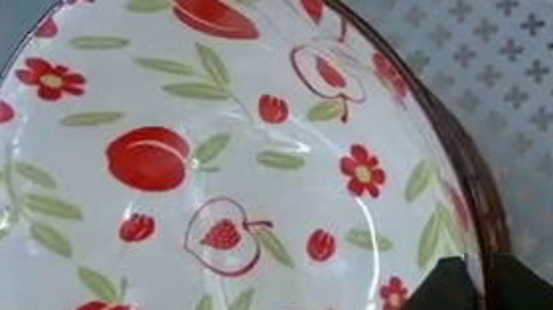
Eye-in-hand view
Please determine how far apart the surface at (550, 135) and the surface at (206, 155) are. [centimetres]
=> 11.0 cm or so.
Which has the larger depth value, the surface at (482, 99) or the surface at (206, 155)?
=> I think the surface at (482, 99).
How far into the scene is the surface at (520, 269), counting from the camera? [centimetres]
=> 9.3 cm, roughly.
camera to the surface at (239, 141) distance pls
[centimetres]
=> 16.3 cm, roughly.
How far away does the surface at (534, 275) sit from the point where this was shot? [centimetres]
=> Maybe 9.0 cm.
